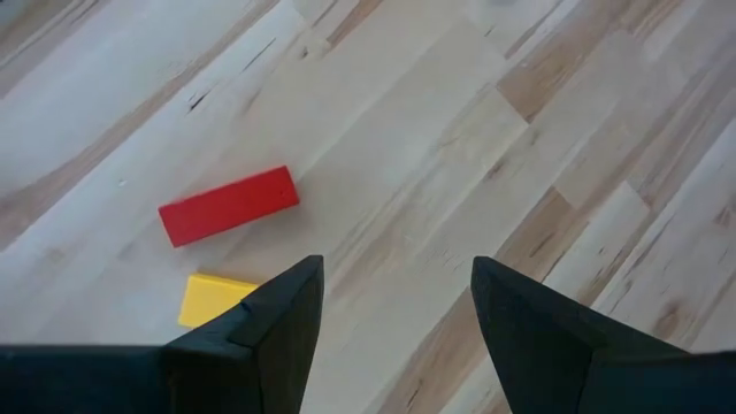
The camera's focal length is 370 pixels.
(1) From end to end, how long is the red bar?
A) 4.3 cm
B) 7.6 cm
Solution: B) 7.6 cm
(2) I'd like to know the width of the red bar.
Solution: 2.5 cm.
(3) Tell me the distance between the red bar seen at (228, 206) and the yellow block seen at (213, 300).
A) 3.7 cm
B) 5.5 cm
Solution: B) 5.5 cm
